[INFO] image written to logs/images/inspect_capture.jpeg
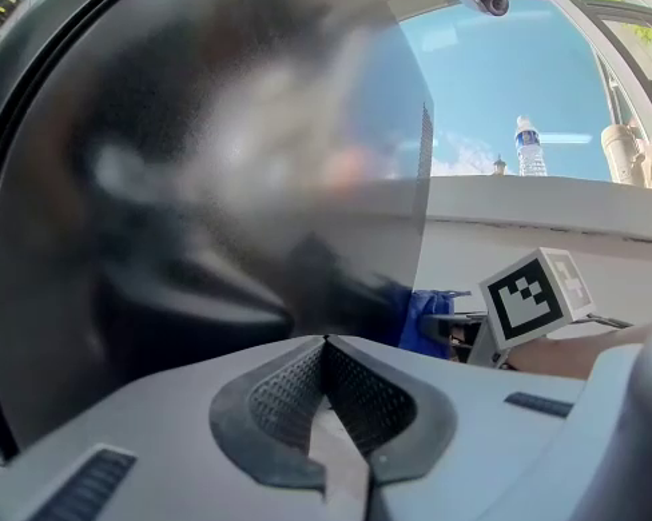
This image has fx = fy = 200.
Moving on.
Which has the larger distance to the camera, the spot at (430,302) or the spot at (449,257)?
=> spot at (449,257)
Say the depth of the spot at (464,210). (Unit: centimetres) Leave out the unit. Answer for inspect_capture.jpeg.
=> 34.9
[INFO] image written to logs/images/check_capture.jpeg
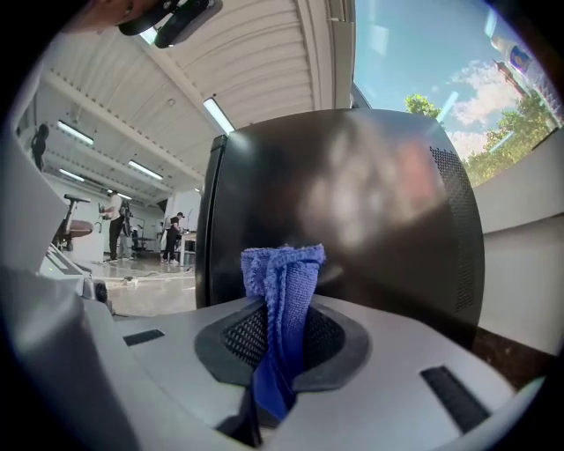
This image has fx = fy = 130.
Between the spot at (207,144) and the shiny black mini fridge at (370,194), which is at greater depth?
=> spot at (207,144)
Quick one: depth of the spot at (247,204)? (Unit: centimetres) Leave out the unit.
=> 13.9
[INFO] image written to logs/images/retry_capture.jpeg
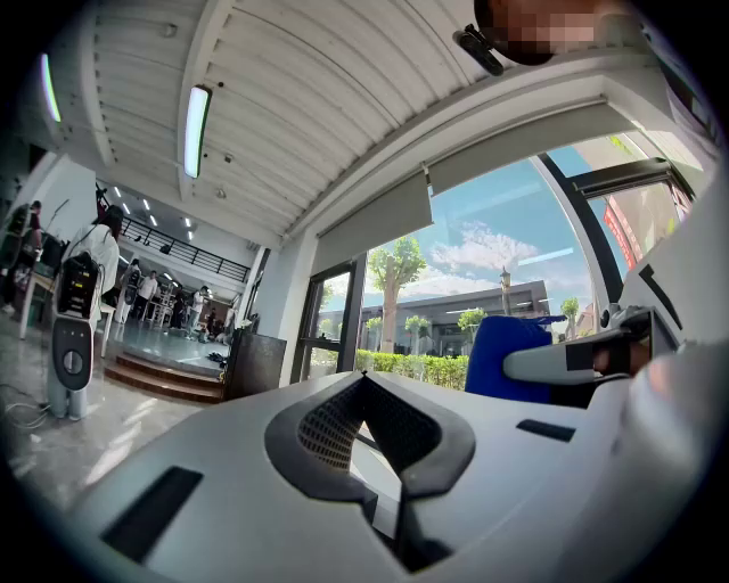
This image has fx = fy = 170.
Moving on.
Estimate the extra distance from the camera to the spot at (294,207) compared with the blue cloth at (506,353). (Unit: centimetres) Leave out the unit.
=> 233.1
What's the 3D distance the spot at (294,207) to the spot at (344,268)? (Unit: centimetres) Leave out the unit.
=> 147.2
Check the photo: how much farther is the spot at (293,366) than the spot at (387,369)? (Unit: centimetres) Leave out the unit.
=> 69.1
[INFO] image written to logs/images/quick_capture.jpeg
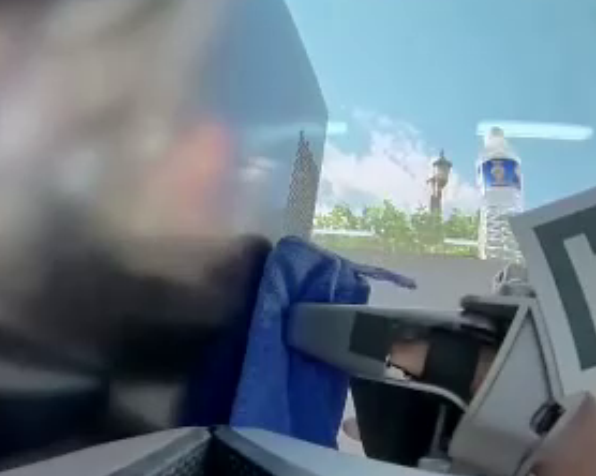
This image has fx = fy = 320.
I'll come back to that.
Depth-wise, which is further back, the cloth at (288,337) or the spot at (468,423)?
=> cloth at (288,337)
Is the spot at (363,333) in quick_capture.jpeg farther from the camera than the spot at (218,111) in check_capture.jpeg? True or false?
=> False
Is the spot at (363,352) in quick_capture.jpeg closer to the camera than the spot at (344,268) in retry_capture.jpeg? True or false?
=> True
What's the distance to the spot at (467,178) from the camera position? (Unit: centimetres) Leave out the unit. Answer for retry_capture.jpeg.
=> 101.4
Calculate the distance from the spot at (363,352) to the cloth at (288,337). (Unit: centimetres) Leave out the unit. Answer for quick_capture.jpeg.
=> 5.1
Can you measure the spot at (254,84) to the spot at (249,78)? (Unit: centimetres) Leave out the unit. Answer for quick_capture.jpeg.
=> 0.5
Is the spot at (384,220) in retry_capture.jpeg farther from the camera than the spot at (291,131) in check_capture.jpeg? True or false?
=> True
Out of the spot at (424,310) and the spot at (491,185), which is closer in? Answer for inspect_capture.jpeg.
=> spot at (424,310)
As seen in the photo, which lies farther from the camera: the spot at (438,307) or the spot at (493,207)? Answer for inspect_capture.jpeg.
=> spot at (493,207)
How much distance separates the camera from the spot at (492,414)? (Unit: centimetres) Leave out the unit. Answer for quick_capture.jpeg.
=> 10.3
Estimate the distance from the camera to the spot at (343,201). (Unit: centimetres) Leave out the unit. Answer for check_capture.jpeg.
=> 11.6
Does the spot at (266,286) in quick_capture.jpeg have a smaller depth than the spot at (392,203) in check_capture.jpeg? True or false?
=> False
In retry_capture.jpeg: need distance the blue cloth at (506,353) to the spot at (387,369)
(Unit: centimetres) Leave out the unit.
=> 131.4
